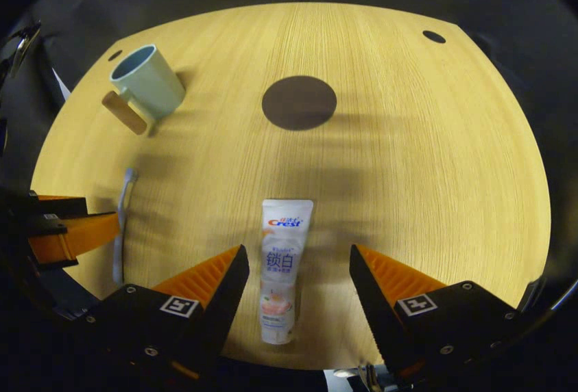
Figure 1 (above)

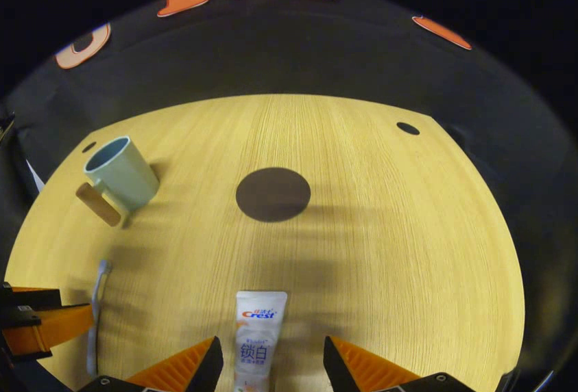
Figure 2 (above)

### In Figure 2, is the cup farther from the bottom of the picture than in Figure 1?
No

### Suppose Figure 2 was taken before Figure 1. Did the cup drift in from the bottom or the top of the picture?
The bottom

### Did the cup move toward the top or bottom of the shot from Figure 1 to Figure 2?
Bottom

